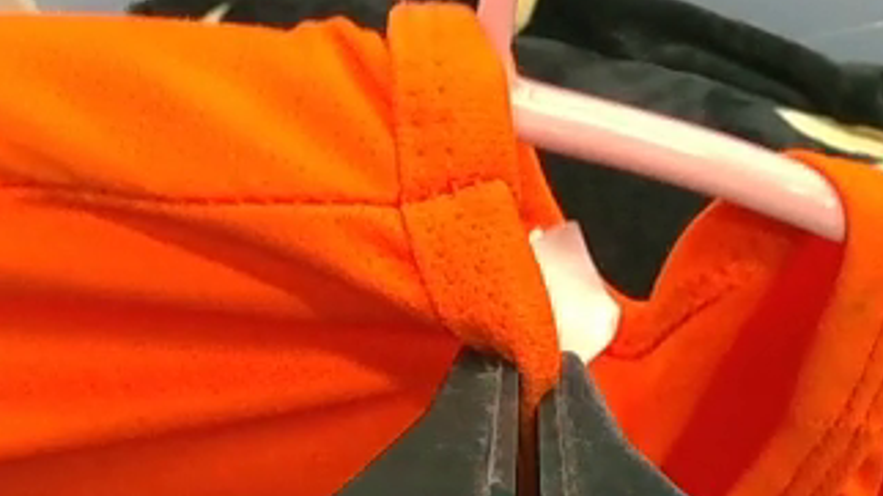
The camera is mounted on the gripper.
- Is the orange fabric at pixel x=20, y=275 left or right of the gripper, and by how much in centimeters? A rough figure will do.
- It comes to 6 centimeters left.
